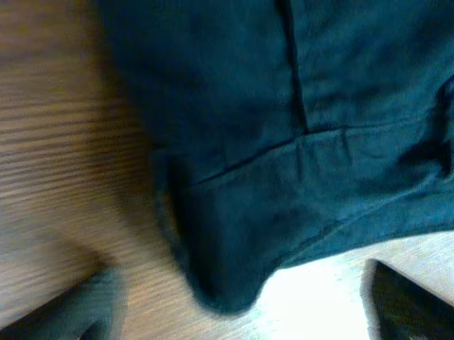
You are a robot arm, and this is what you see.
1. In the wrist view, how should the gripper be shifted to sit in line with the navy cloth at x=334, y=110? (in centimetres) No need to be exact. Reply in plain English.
4 centimeters to the right and 4 centimeters up, roughly.
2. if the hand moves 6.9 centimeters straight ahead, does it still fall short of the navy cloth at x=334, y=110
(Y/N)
N
